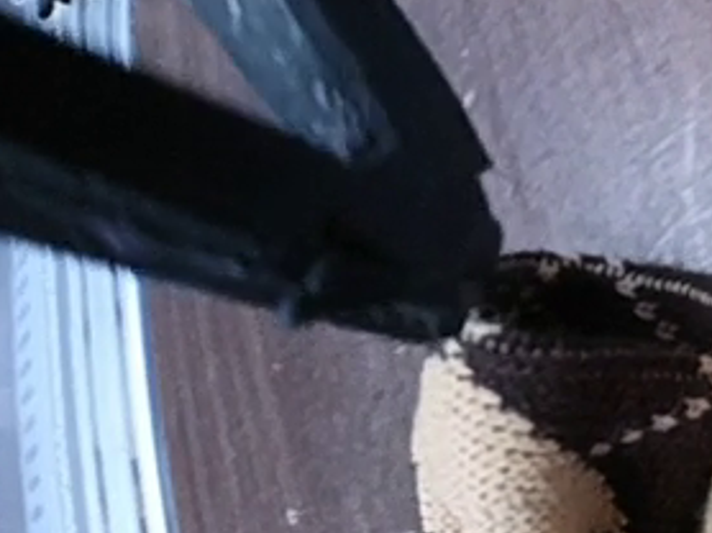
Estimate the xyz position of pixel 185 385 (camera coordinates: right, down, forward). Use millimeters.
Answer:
(-39, 27, 194)

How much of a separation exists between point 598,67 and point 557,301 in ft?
0.11

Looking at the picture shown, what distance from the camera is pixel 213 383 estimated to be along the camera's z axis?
0.18 m

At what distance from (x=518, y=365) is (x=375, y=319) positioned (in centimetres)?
2.8

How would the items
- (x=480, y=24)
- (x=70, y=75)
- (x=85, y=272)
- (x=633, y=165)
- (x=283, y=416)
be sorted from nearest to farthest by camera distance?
(x=70, y=75) → (x=633, y=165) → (x=480, y=24) → (x=283, y=416) → (x=85, y=272)

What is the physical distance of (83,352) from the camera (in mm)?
254

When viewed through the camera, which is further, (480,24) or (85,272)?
(85,272)

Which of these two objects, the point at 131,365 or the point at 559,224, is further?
the point at 131,365

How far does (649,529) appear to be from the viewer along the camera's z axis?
80 mm

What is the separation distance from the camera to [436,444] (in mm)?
84

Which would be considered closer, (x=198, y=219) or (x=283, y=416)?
(x=198, y=219)

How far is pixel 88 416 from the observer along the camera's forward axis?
0.25m

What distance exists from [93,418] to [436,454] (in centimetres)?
18.1

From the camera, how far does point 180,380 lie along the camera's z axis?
19.7cm

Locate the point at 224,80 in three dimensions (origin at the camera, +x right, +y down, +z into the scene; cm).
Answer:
(-3.1, -4.2, 19.4)

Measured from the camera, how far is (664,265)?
0.09m

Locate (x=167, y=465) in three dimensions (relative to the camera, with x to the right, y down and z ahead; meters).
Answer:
(-0.045, 0.047, 0.200)

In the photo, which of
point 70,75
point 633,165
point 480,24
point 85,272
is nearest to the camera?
point 70,75

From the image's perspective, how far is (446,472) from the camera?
3.28 inches

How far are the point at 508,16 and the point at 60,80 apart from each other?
0.09 m

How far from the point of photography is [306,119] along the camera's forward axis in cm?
5.9

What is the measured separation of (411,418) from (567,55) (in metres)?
0.06

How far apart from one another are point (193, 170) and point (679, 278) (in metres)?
0.06
